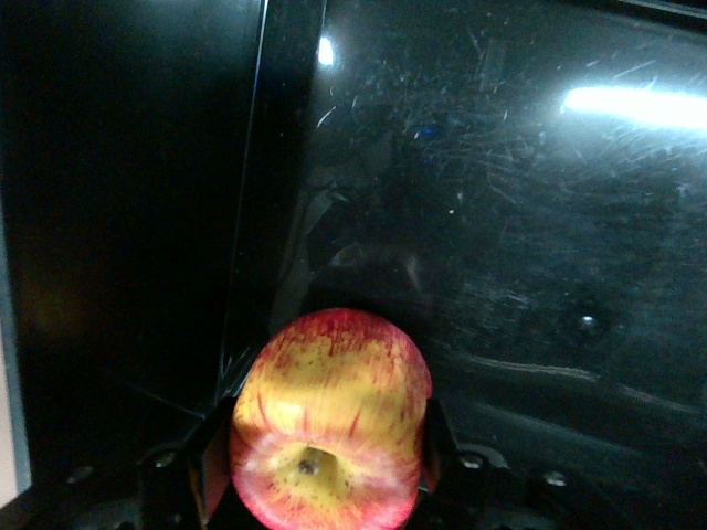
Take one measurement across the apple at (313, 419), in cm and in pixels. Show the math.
True span ~ 6.0 cm
Edges: (232, 419), (424, 419)
Span in the image = 424 - 232 = 192 px
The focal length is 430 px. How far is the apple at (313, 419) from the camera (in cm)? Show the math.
Depth = focal length * true span / span in the image = 430 * 6.0 / 192 = 13.4 cm
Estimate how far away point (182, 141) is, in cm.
12.9
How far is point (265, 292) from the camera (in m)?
0.189
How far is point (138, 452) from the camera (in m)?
0.156
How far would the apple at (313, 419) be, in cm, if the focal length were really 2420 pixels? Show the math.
Depth = focal length * true span / span in the image = 2420 * 6.0 / 192 = 75.6 cm
